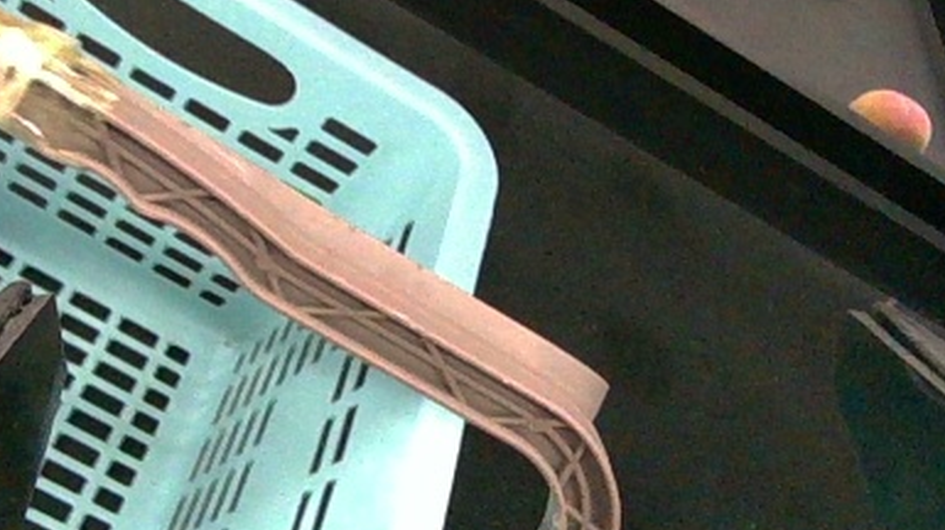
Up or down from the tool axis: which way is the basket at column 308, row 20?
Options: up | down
down
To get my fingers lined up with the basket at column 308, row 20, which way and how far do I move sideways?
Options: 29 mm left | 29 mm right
29 mm left
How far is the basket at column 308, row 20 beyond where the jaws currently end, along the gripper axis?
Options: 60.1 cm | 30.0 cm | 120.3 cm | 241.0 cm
30.0 cm
